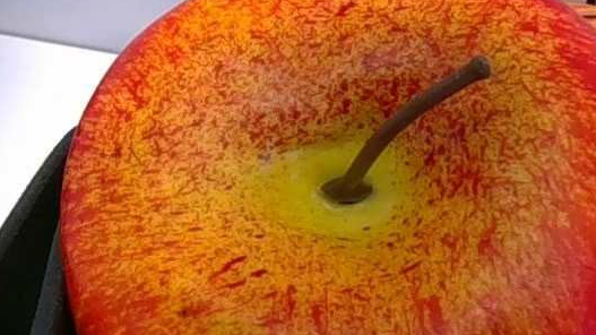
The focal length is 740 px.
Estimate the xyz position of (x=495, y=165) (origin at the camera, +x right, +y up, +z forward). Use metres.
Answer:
(0.022, 0.000, 0.081)

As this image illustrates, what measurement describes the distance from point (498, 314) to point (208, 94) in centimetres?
4.2

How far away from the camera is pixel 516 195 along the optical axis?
0.079 meters

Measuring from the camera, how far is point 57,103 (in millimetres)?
414

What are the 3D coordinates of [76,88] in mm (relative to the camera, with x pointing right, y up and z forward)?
(-126, 45, 417)

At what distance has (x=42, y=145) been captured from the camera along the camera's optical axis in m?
0.399

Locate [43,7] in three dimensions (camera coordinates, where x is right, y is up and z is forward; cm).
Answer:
(-13.9, 8.7, 39.9)

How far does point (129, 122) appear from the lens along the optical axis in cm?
9.0

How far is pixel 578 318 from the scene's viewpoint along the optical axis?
0.240 feet

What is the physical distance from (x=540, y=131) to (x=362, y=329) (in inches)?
1.20

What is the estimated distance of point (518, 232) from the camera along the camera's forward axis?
7.7cm

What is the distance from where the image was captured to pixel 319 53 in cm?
9.2

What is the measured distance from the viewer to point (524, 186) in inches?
3.12

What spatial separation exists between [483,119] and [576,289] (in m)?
0.022

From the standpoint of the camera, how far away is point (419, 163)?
0.085 metres
